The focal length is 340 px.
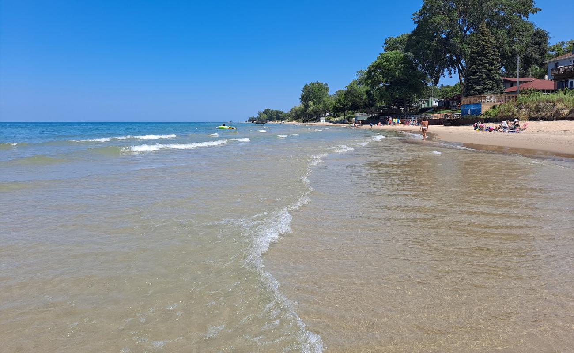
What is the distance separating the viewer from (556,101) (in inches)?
1122

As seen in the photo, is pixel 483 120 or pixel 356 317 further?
pixel 483 120

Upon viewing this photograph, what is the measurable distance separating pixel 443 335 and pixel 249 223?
359 centimetres

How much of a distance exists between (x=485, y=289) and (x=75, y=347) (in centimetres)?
373

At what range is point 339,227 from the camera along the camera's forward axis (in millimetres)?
5504

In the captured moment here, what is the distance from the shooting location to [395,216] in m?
6.09

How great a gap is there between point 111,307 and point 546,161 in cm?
1583

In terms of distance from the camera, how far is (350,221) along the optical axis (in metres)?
5.83

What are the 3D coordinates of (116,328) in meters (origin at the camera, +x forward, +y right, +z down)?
(2.88, -1.46, 1.31)

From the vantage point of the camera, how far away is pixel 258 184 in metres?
9.41

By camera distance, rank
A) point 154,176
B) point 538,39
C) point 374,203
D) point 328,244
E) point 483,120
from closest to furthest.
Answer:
point 328,244 → point 374,203 → point 154,176 → point 483,120 → point 538,39

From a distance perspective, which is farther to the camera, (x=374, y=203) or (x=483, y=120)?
(x=483, y=120)

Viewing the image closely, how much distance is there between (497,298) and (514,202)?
466cm

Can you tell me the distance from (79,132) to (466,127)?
62.9 meters

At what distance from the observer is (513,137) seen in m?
23.9

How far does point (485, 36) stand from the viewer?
4853 centimetres

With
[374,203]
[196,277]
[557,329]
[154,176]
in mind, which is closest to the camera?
[557,329]

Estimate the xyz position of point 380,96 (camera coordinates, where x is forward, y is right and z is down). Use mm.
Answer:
(69875, 19389, -16639)

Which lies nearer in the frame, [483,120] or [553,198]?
[553,198]

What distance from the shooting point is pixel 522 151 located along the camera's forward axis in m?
17.6

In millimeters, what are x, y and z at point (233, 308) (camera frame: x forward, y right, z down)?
(3121, -493, 1222)

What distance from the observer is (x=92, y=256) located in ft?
14.7

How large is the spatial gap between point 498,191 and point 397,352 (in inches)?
276
